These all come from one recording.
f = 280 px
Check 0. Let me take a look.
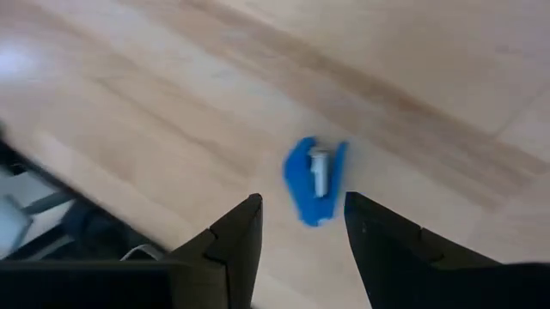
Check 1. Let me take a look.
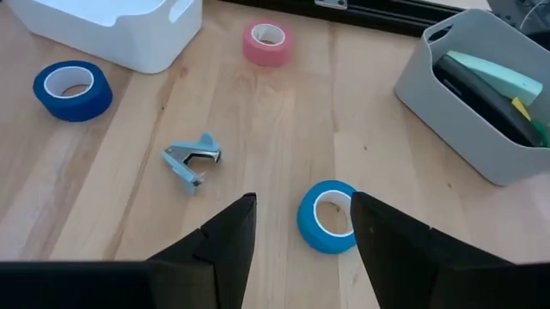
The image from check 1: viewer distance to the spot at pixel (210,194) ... 10.2 inches
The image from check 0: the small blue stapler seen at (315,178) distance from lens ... 4.8 inches
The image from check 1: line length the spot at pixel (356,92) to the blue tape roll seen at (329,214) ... 6.8 inches
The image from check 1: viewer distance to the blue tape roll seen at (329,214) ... 10.6 inches
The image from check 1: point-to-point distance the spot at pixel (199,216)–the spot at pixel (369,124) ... 8.6 inches
